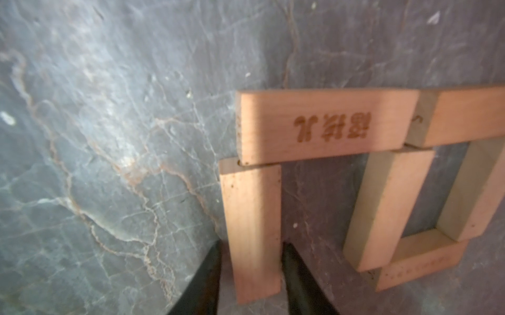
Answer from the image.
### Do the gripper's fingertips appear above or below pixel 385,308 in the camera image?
Above.

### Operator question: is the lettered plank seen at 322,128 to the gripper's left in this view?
No.

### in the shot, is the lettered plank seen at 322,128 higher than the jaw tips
Yes.

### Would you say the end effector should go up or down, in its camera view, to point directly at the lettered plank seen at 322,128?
up

